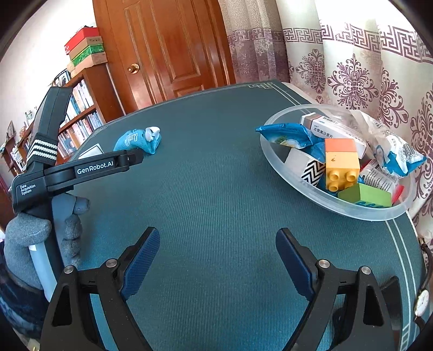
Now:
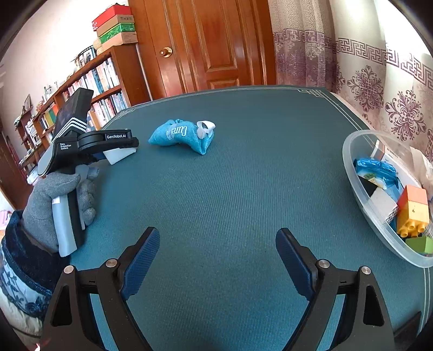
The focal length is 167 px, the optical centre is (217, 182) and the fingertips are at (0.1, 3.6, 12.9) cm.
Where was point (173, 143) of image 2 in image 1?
[131, 148]
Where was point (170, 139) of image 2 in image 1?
[128, 146]
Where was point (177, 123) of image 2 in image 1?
[133, 132]
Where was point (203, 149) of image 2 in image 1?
[153, 149]
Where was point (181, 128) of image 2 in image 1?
[134, 135]
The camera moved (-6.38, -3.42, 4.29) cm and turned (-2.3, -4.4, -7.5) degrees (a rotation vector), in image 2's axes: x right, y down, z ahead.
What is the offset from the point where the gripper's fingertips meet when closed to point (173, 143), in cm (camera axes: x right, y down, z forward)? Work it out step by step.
Match in image 1: (131, 148)
Lens distortion: too large to triangulate
Depth by eye ~ 25.1 cm
Right of the camera ~ -6.8 cm
Down from the camera ~ -6.2 cm
From the fingertips = (right, down, depth) - fingertips = (-6.8, -6.2, 25.1) - (0.1, 3.6, 12.9) = (-6.9, -9.8, 12.2) cm
Between the fingers? no
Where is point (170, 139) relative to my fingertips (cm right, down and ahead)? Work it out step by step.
Match in image 1: (128, 146)
Lens distortion: too large to triangulate
Depth by eye ~ 24.4 cm
Right of the camera ~ -7.2 cm
Down from the camera ~ -6.7 cm
From the fingertips = (right, down, depth) - fingertips = (-7.2, -6.7, 24.4) - (0.1, 3.6, 12.9) = (-7.3, -10.3, 11.5) cm
Between the fingers? no
